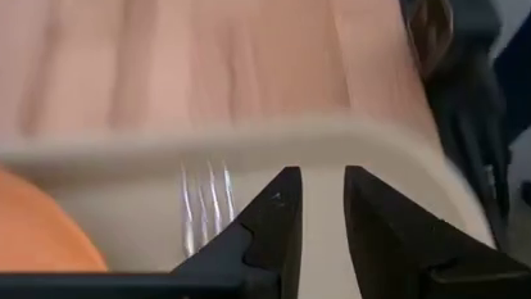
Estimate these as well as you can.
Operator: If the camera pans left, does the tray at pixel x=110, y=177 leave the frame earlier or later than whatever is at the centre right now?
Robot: later
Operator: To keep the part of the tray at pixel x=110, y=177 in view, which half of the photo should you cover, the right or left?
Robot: right
